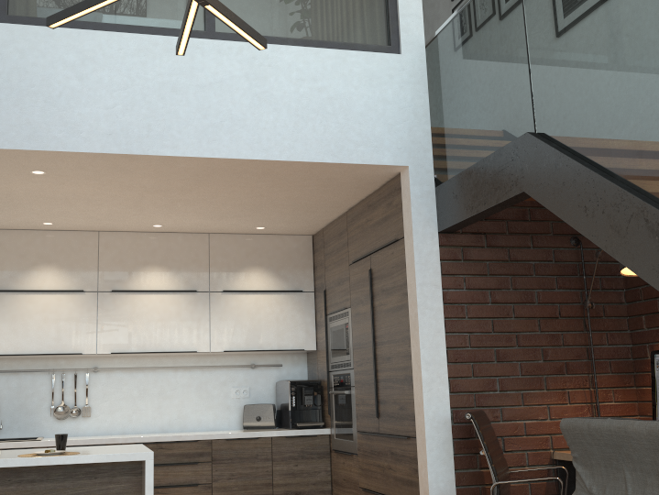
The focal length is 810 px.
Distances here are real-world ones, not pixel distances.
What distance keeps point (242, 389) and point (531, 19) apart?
3.94 meters

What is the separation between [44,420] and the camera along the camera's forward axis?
20.3 ft

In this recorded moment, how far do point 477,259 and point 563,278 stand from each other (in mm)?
566

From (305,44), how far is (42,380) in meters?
3.38

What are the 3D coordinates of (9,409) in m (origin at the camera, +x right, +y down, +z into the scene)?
(-2.43, 1.23, 6.12)

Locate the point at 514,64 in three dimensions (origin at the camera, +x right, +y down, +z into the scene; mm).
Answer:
(911, -902, 4024)

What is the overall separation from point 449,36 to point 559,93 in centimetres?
126

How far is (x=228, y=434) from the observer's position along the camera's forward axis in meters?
5.97

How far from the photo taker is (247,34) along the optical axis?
200 centimetres

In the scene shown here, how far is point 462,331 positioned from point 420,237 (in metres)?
0.58

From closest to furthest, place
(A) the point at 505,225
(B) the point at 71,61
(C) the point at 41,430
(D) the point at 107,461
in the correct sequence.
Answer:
(D) the point at 107,461 < (B) the point at 71,61 < (A) the point at 505,225 < (C) the point at 41,430

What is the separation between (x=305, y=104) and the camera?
15.3ft

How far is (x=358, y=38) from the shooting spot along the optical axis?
4.89 m

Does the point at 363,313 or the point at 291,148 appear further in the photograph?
the point at 363,313

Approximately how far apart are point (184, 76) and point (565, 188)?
217 cm

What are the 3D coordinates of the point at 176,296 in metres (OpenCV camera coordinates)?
(-1.20, 0.38, 6.32)

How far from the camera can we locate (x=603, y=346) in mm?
4939

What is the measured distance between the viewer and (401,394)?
484 cm

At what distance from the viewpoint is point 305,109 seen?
183 inches

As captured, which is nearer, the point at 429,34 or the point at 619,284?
the point at 619,284

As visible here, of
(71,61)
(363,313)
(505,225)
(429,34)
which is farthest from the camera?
(429,34)

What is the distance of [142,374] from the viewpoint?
645cm

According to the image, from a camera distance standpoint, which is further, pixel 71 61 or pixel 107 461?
pixel 71 61
